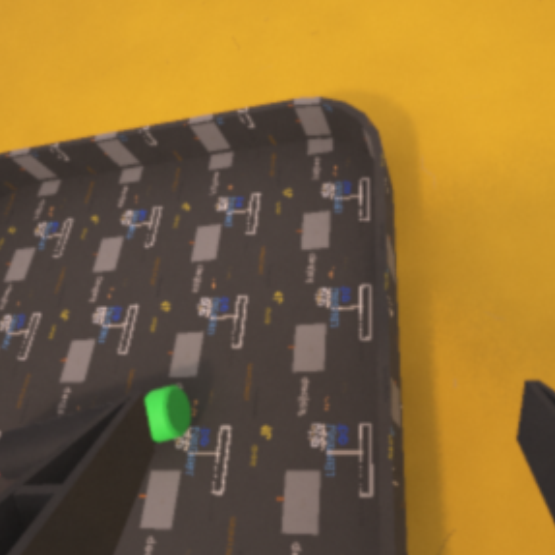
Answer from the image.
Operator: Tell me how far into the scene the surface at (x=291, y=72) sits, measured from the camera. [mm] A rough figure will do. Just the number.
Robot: 259
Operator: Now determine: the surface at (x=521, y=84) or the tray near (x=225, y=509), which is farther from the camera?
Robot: surface at (x=521, y=84)
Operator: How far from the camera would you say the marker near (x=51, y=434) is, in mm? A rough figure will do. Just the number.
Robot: 184
